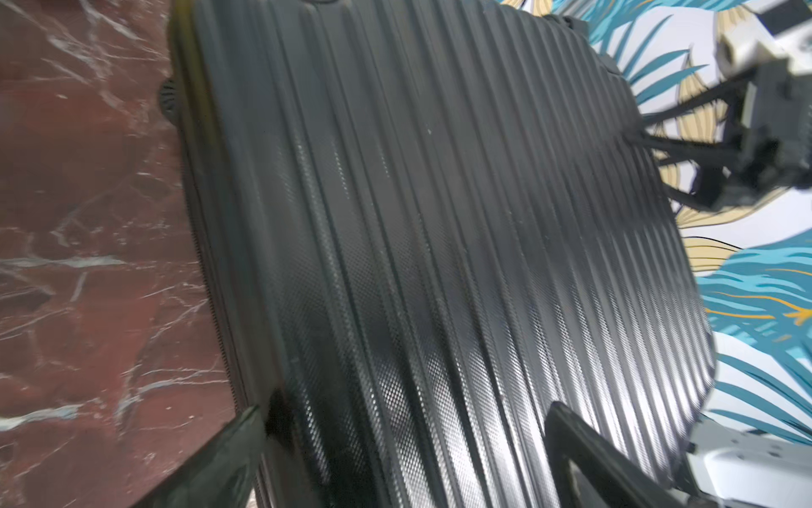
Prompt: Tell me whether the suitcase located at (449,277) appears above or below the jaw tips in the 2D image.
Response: above

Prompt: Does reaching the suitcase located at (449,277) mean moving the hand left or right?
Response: right

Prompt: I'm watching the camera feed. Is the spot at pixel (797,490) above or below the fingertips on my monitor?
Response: below

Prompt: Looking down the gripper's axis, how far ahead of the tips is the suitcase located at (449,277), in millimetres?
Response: 49 millimetres

